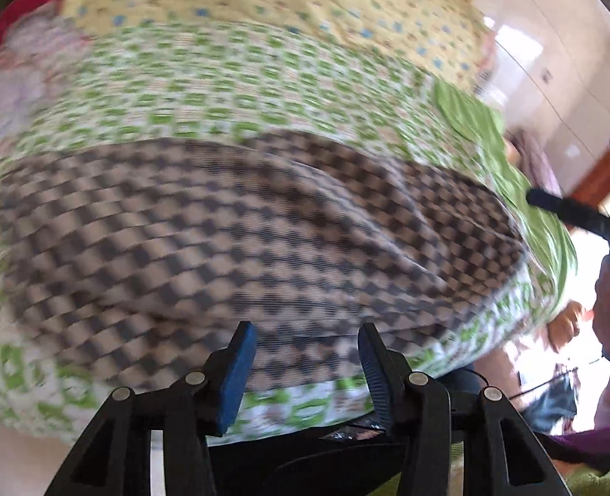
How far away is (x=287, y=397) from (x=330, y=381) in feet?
0.126

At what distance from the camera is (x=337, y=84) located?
1.565 ft

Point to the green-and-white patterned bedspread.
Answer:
(227, 90)

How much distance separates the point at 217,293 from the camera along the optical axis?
7.16 inches

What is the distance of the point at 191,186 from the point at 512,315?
414mm

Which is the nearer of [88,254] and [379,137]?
[88,254]

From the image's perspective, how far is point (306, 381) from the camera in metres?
0.188

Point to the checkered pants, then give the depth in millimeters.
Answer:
(244, 239), 211 millimeters

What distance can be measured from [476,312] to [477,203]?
150 millimetres

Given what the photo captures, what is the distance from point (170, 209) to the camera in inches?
8.00

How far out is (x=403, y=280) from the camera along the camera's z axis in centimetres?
24.6

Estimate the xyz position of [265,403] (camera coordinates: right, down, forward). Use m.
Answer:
(-0.031, 0.122, 0.179)

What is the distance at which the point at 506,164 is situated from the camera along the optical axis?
0.504 m

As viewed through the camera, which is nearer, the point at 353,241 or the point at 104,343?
the point at 104,343

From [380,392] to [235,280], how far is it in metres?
0.140

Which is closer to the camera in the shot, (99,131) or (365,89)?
(99,131)

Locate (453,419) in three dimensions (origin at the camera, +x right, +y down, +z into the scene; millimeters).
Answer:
(46, 52, 58)

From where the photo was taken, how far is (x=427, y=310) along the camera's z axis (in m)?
0.230

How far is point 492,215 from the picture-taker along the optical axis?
28.2 centimetres
